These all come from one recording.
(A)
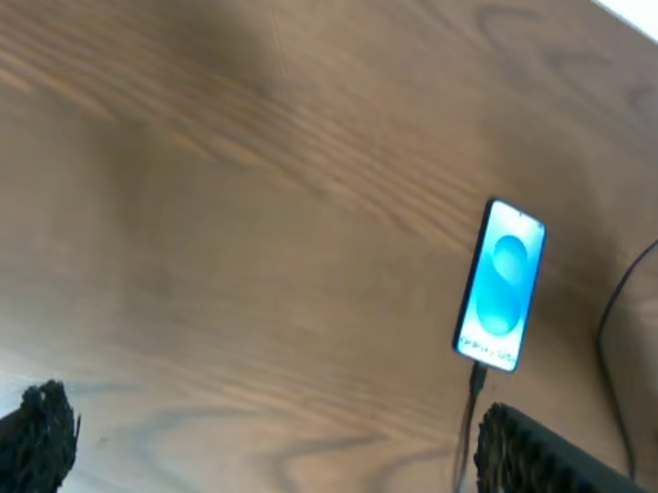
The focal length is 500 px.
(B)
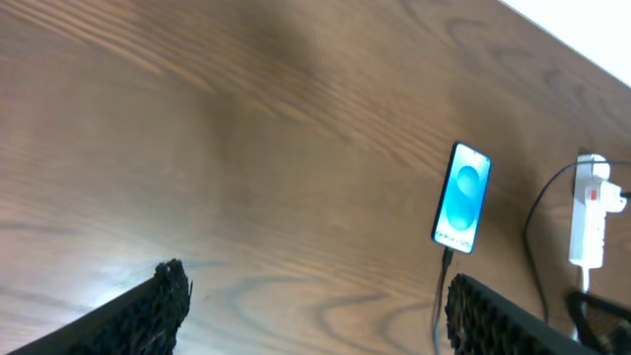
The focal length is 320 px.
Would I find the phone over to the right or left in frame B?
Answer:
right
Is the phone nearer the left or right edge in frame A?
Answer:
right
